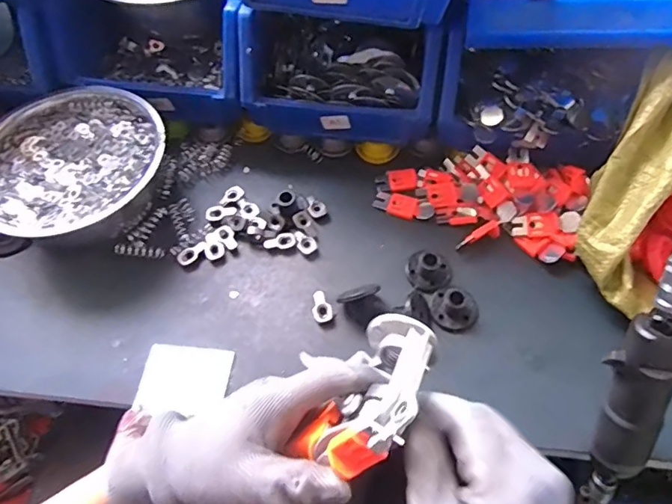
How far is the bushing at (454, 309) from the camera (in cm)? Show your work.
Opposite edges: (429, 309), (478, 309)
Real span: about 4.6 cm
Span in pixels = 478 - 429 = 49 px
Focal length: about 510 px
Depth = focal length * real span / span in pixels = 510 * 4.6 / 49 = 47.9 cm
